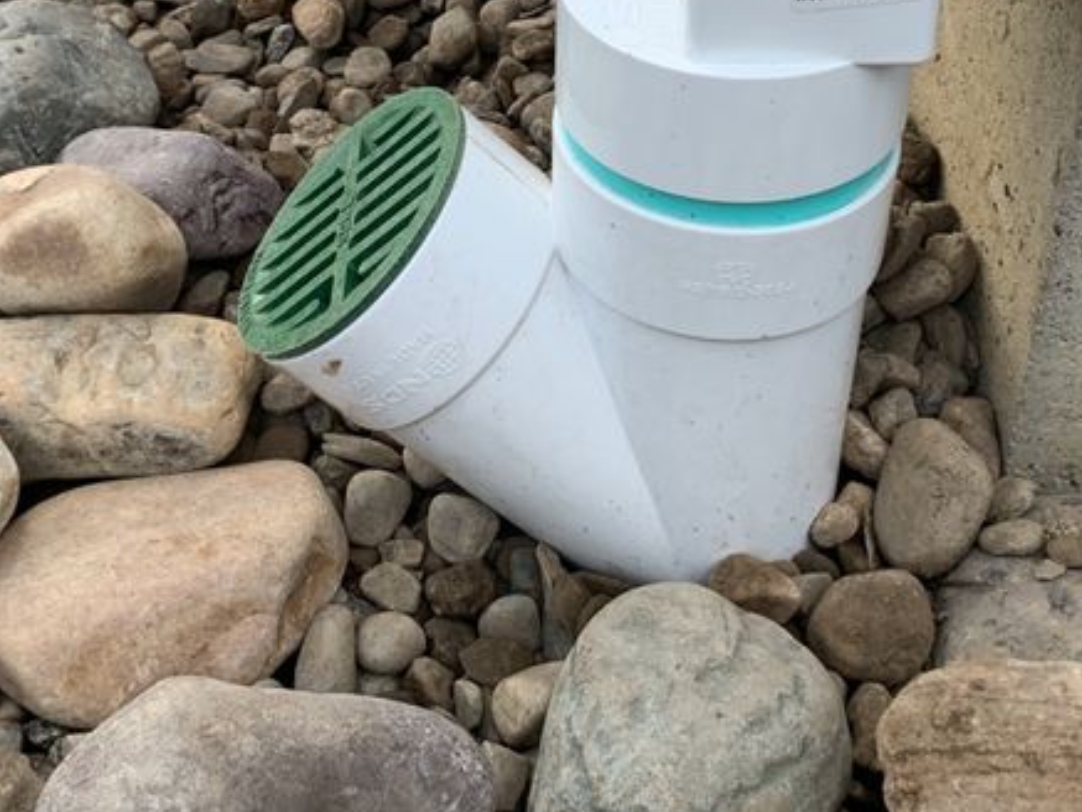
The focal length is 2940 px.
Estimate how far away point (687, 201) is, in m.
0.97
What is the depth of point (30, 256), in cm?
112.3
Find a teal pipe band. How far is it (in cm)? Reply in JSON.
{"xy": [721, 206], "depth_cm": 96.3}
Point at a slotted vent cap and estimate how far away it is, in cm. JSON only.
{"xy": [352, 224], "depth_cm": 103.8}
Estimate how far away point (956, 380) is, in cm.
111.8
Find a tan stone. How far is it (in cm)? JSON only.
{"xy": [95, 389], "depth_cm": 109.2}
